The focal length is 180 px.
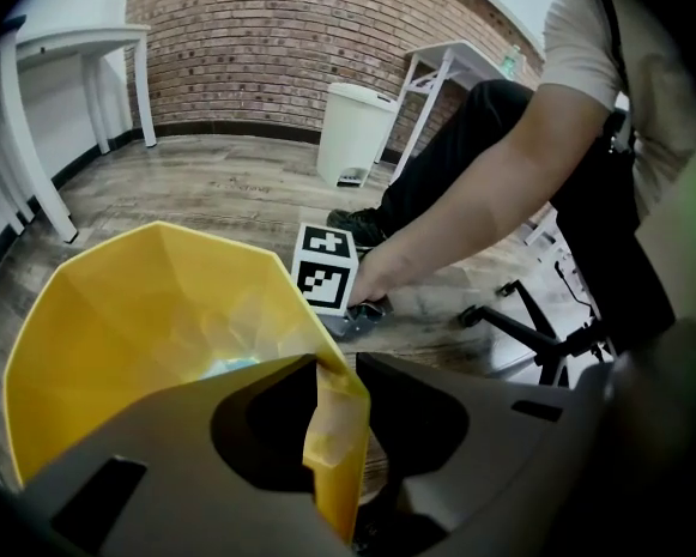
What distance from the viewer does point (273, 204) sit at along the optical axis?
0.567 metres

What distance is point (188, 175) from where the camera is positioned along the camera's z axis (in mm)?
530

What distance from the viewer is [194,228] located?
0.412m

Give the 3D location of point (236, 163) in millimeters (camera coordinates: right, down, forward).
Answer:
(-519, -538, 664)

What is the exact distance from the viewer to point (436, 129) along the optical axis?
1.002 meters

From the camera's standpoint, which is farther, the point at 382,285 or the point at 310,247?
the point at 382,285

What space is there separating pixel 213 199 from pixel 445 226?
0.684m

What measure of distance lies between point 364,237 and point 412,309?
0.244 meters

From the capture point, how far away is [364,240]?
517mm

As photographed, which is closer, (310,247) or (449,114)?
(310,247)

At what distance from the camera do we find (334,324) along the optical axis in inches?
8.24

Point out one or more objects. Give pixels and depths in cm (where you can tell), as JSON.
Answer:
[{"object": "yellow wall", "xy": [133, 339]}, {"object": "white pedal bin", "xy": [355, 127], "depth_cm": 53.7}]

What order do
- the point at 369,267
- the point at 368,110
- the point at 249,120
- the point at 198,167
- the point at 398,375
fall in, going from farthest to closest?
the point at 249,120, the point at 198,167, the point at 368,110, the point at 369,267, the point at 398,375

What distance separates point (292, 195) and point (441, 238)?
23.52 inches

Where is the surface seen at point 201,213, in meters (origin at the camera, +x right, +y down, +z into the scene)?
(-0.459, -0.200, 0.448)

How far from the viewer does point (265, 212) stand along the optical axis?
1.741 ft

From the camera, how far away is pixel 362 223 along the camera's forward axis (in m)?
0.502

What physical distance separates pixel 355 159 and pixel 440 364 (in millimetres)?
773
